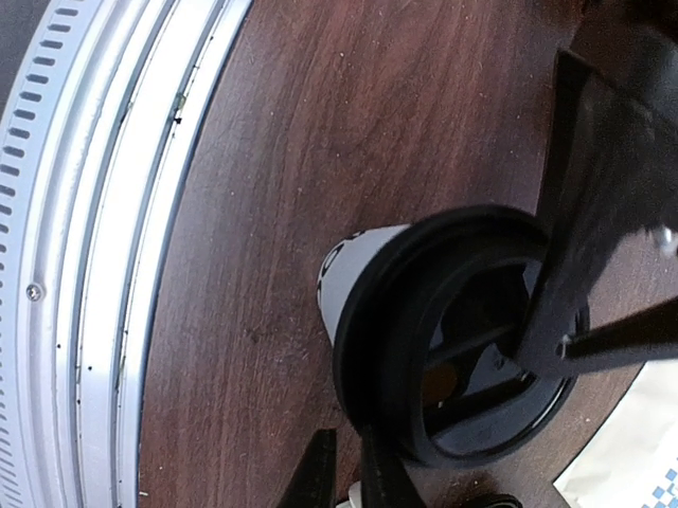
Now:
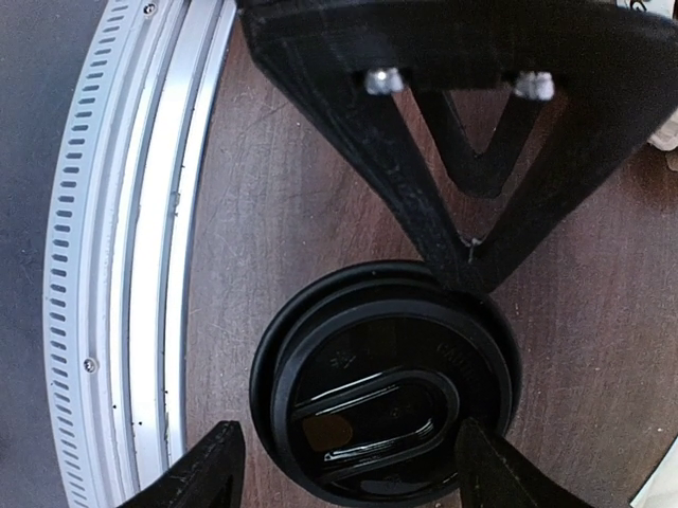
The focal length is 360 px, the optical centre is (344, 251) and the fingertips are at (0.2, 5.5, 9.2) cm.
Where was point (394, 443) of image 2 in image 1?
[495, 390]
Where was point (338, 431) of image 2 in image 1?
[446, 381]
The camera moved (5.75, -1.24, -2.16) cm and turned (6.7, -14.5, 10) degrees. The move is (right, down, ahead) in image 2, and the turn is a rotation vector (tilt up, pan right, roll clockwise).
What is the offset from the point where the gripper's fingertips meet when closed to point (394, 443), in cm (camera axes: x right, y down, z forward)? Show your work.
In image 1: (495, 390)
Lens distortion: too large to triangulate
Depth by eye ≈ 9.4 cm
Right of the camera ≈ 1.5 cm
Down from the camera ≈ 5.6 cm
From the fingertips = (right, down, depth) − fingertips = (1.5, 5.6, 9.4) − (0.2, 5.5, 9.2) = (1.3, 0.1, 0.2) cm
Would closing now pinch that exact spot? yes
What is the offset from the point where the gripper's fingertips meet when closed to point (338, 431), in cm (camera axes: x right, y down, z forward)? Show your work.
In image 1: (446, 381)
Lens distortion: large, but it mostly cancels out here
With the camera's turn undone = (446, 381) rotated by (-6.7, 14.5, -10) degrees = (593, 419)
Parallax in x = 593 − 338 = 255 px
Pixels from centre = 593 − 344 = 249 px
Depth = (focal length × move right − pixels from centre × move ahead) ÷ parallax = (360 × 5.75 − 249 × (-2.16)) ÷ 255 = (2070 − (-537.84)) ÷ 255 = 2607.84 ÷ 255 = 10.2 cm
Right of the camera ≈ -0.2 cm
Down from the camera ≈ 5.6 cm
From the fingertips = (right, down, depth) − fingertips = (-0.2, 5.6, 10.2) − (0.2, 5.5, 9.2) = (-0.4, 0.1, 1.0) cm
Would closing now pinch that exact spot? maybe
